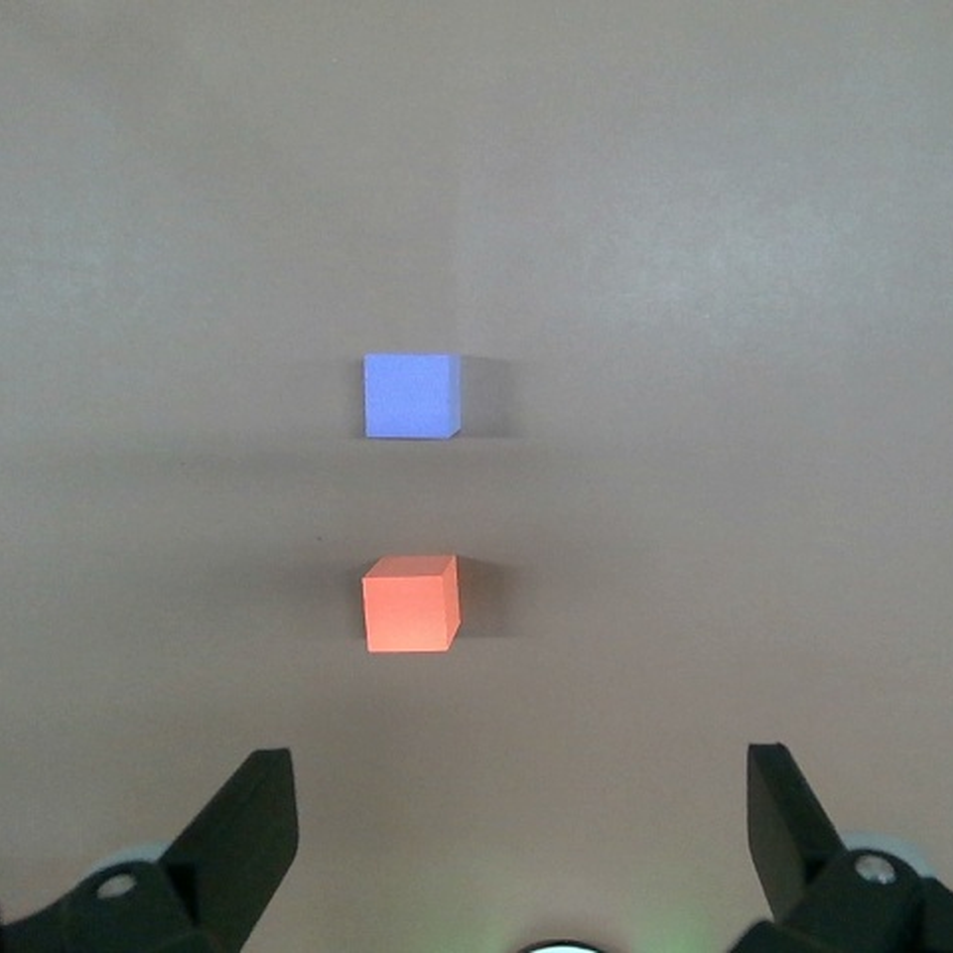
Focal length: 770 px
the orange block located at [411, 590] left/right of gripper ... Left
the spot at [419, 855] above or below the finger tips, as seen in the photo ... Below
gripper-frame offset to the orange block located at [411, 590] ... Left by 11 centimetres / down by 7 centimetres / forward by 41 centimetres
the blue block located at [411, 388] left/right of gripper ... Left
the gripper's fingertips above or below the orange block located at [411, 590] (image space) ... Below
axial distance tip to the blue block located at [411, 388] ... 40 centimetres
